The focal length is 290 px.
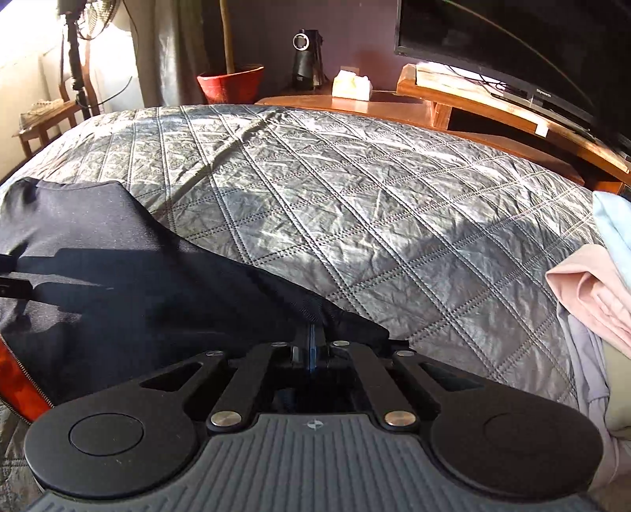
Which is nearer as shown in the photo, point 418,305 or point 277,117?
point 418,305

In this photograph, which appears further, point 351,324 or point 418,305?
point 418,305

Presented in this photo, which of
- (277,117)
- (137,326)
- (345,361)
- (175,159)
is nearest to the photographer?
(345,361)

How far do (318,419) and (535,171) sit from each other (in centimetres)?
45.8

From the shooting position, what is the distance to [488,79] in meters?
0.779

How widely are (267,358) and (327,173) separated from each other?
0.798 feet

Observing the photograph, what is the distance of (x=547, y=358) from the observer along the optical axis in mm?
150

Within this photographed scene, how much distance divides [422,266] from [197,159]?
28.4cm

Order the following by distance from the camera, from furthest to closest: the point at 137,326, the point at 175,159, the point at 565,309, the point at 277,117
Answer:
the point at 277,117 → the point at 175,159 → the point at 565,309 → the point at 137,326

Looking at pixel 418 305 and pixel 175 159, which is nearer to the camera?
pixel 418 305

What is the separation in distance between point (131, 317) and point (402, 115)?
916 mm

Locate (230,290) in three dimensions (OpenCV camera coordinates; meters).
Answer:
(-0.049, 0.015, 0.165)

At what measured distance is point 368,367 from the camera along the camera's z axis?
81 millimetres

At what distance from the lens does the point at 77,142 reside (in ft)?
1.432

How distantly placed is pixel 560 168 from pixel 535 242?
807 mm

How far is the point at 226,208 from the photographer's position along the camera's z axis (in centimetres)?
25.6

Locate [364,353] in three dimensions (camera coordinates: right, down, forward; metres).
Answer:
(0.016, 0.029, 0.091)

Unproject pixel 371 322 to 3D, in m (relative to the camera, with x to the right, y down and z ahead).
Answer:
(0.029, 0.030, 0.150)

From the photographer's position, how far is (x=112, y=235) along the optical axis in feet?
0.625

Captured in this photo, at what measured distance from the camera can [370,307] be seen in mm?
185

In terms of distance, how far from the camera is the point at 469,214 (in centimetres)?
25.4

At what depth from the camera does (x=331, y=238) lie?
0.230 meters

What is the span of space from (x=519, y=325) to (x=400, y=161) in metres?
0.227
